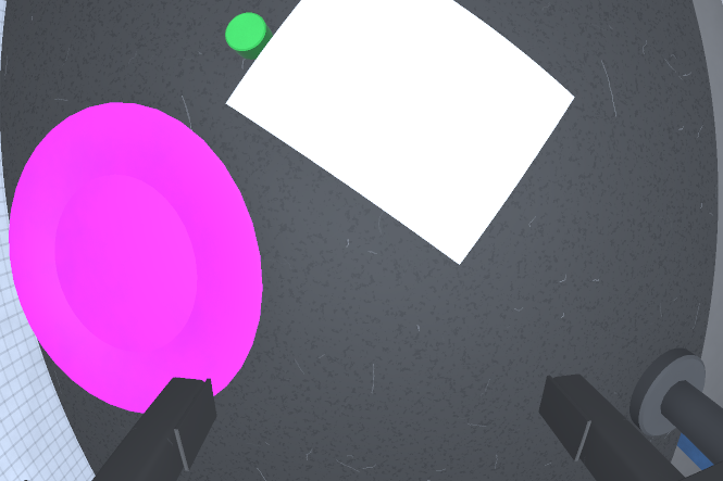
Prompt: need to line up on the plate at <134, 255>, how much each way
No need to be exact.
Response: 0.17 m to the left, then 0.01 m up.

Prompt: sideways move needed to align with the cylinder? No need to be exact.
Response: 0.07 m to the left.

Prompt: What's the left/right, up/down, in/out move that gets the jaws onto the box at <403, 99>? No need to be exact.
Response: 0.01 m to the right, then 0.10 m up, then 0.08 m forward.

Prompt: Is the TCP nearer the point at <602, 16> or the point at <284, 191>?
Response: The point at <284, 191>.

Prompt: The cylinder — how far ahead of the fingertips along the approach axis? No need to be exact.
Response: 0.14 m.

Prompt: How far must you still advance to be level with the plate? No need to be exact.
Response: 0.16 m.

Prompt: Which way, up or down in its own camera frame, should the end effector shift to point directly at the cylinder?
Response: Up.

